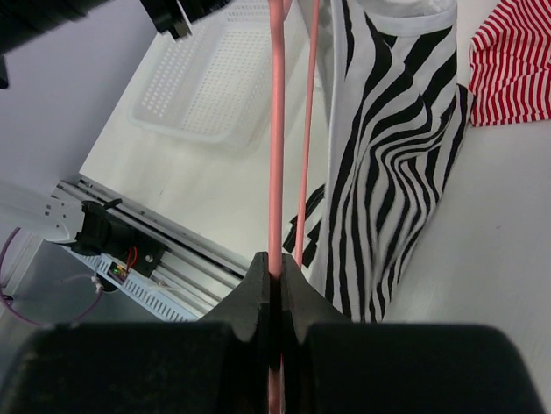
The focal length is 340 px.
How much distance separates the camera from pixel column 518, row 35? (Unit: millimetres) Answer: 495 millimetres.
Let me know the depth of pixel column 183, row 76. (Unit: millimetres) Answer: 753 millimetres.
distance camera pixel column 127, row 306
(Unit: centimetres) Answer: 66 centimetres.
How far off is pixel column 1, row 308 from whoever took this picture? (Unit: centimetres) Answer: 78 centimetres.
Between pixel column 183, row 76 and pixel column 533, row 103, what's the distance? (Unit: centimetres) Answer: 64 centimetres.
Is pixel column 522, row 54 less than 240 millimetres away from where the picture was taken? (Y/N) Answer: N.
